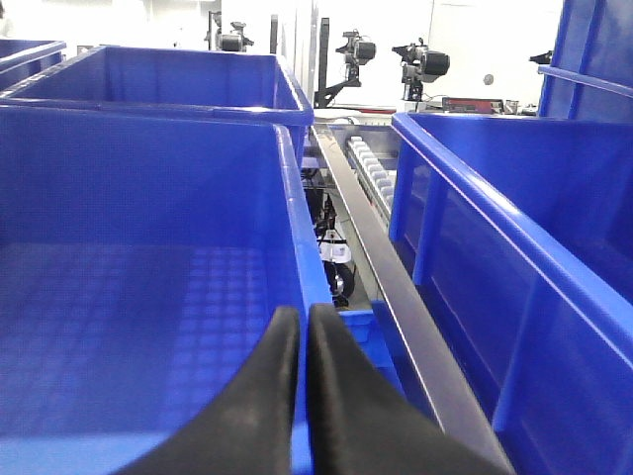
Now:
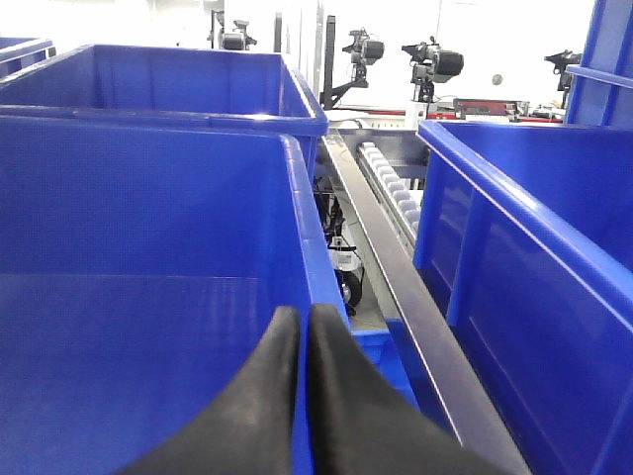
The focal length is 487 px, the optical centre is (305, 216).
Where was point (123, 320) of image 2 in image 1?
[139, 280]
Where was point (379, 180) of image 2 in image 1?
[364, 170]
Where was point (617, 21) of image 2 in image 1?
[583, 25]
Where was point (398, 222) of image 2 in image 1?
[380, 206]
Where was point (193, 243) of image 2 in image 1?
[197, 218]
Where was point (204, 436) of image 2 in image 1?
on the gripper
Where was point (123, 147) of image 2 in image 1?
[138, 134]
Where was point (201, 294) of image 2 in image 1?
[204, 261]
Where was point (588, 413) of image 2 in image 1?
[509, 335]
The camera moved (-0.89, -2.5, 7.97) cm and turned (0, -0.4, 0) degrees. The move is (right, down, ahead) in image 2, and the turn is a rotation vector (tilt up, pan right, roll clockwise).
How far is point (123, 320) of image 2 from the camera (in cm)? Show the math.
Same point in image 1: (139, 280)
Lens distortion: small
With the camera's turn undone = (139, 280) rotated by (0, 0.4, 0) degrees = (143, 280)
Parallax in y = 280 − 320 = -40 px
Pixels from centre = 280 − 216 = 64 px
Depth = (focal length × move down − pixels from centre × move ahead) / parallax = (487 × (-2.5) − 64 × 7.97) / (-40) = (-1217.5 − 510.08) / (-40) = -1727.58 / (-40) = 43.2 cm
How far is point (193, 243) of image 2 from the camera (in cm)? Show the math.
Same point in image 1: (197, 218)
Lens distortion: small
With the camera's turn undone = (197, 218) rotated by (0, 0.4, 0) degrees = (201, 218)
Parallax in y = 218 − 243 = -25 px
Pixels from centre = 218 − 216 = 2 px
Depth = (focal length × move down − pixels from centre × move ahead) / parallax = (487 × (-2.5) − 2 × 7.97) / (-25) = (-1217.5 − 15.94) / (-25) = -1233.44 / (-25) = 49.3 cm
